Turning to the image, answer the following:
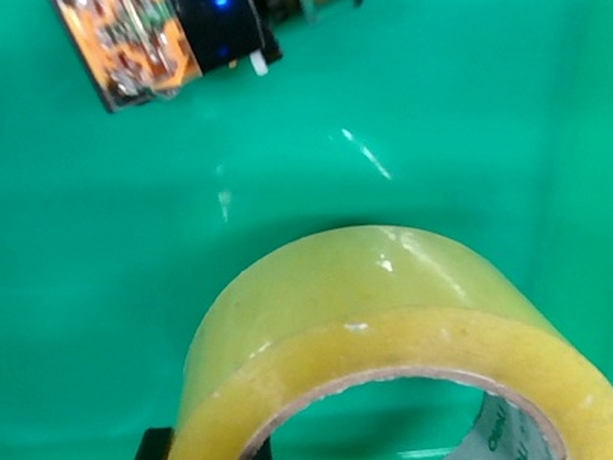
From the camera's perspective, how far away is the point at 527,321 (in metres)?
0.127

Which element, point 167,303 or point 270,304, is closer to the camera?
point 270,304

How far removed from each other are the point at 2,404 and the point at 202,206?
0.338 ft

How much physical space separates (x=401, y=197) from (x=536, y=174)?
4.2 centimetres

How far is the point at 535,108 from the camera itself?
180 mm

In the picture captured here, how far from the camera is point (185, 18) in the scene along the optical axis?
0.125 meters

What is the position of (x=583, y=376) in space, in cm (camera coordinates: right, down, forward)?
(5.8, 3.1, 12.9)

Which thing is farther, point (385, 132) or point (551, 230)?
point (551, 230)

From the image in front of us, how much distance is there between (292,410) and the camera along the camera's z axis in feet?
0.410

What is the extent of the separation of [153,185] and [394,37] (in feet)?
0.262

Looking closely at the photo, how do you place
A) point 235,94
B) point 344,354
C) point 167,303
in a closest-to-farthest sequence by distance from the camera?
point 344,354 → point 235,94 → point 167,303

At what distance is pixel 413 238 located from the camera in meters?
0.155

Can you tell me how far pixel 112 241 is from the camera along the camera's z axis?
176mm

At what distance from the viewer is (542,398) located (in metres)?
0.130

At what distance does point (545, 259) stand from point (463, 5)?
0.088 meters

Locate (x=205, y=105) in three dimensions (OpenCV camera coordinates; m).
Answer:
(-0.029, -0.035, 0.163)

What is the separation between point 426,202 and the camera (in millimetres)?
187

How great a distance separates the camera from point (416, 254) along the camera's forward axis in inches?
5.62

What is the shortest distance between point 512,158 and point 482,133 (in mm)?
13

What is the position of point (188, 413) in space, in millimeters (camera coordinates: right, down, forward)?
(-26, 40, 125)

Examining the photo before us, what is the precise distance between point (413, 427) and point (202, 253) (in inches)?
4.26

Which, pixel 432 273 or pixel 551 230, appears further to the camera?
pixel 551 230

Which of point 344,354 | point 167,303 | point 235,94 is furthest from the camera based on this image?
point 167,303
